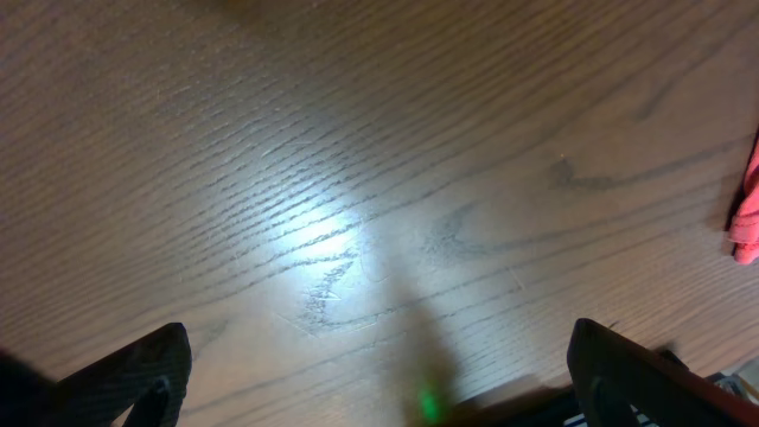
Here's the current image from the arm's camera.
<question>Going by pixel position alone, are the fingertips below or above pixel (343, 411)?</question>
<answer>above</answer>
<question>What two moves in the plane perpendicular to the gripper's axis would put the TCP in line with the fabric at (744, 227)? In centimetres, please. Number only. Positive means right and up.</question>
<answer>[23.2, -3.8]</answer>
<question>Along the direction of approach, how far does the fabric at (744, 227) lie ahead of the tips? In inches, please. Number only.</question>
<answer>5.7</answer>
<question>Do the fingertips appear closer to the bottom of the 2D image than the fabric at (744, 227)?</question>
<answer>yes</answer>
